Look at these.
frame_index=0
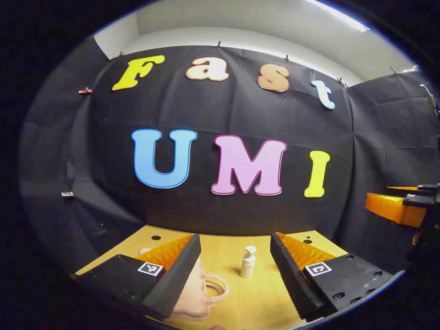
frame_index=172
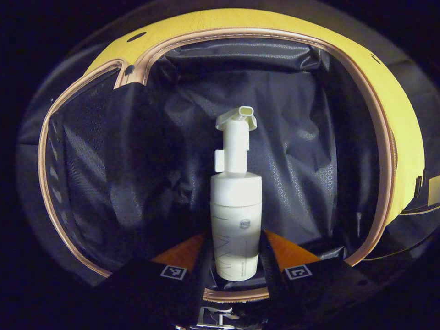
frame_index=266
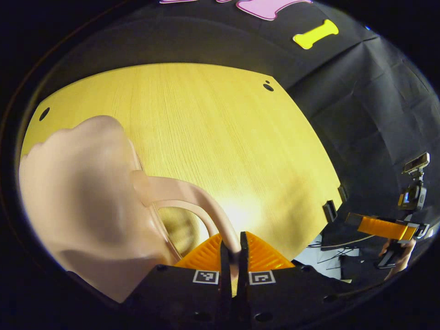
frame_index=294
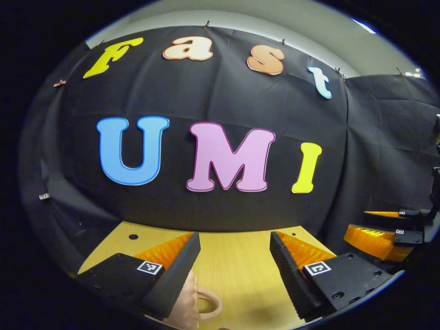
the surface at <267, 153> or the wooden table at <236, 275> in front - The wooden table at <236, 275>
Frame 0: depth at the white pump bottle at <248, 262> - 0.395m
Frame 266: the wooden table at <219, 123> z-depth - 0.347m
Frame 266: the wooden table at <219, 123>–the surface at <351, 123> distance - 0.847m
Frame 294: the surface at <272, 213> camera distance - 0.694m
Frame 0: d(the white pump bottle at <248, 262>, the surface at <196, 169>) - 0.529m
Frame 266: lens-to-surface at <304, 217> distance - 0.339m
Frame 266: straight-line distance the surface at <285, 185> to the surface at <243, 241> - 0.285m
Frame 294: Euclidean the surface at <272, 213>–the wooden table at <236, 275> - 0.425m
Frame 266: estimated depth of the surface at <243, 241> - 0.111m
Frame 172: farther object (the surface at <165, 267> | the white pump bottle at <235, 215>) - The white pump bottle at <235, 215>
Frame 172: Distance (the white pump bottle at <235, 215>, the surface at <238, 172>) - 0.035m
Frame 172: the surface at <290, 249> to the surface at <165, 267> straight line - 0.085m
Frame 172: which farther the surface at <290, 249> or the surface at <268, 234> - The surface at <268, 234>
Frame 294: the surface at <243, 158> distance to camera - 0.627m
